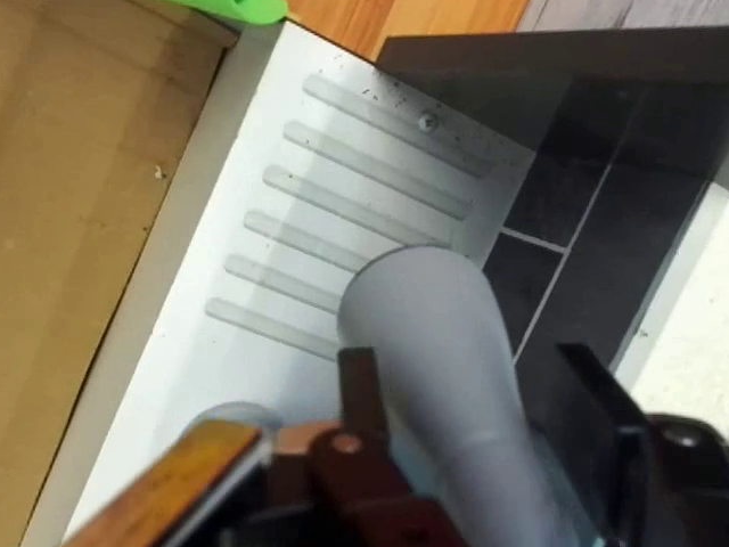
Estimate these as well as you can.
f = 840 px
Prompt: The point at [551, 325] — depth (centimetres)?
Response: 30.2cm

Prompt: Say how far the point at [458, 161] is from the point at [702, 123]. [centimetres]
Response: 15.3cm

Prompt: Work out whether the point at [714, 357] or the point at [702, 123] is the more distant one.
Response: The point at [714, 357]

Prompt: What's nearer the camera in this picture, the point at [458, 161] or the point at [139, 515]?
Response: The point at [139, 515]

Prompt: What depth would a depth sensor at the camera report for the point at [606, 160] (centimetres)?
Response: 30.4cm

Prompt: What distance is the point at [401, 155] from the camera at (centimetres)?
Response: 33.8cm

Prompt: How far does the point at [401, 155] sit from the point at [714, 357] (centimetres)?
Response: 101.6cm

Prompt: In three-dimensional space, how far apart are the point at [551, 325] and the point at [606, 160] (centimetres)?
Response: 6.2cm

